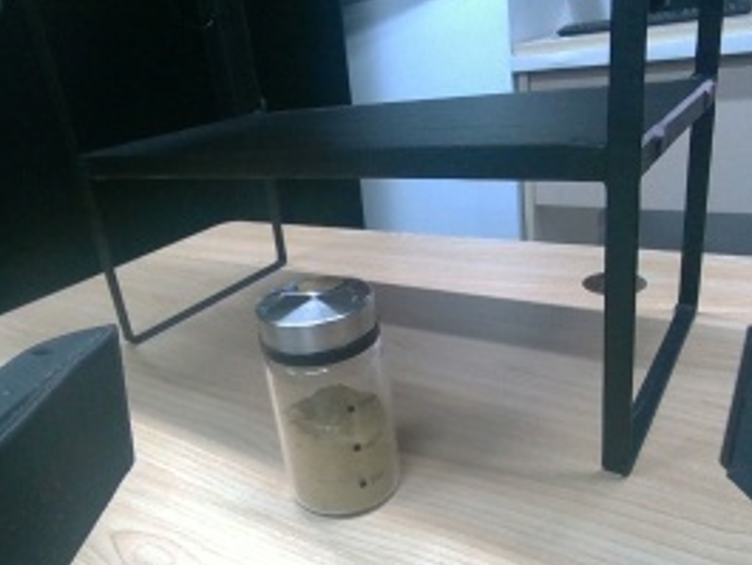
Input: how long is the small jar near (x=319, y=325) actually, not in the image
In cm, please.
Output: 14.8 centimeters
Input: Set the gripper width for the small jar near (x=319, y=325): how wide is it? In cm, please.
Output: 6.9 centimeters
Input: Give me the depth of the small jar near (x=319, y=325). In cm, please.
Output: 34.5 centimeters
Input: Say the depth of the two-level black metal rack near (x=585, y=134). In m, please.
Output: 0.346 meters
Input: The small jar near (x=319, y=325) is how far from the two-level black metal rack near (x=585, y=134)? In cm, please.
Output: 18.4 centimeters
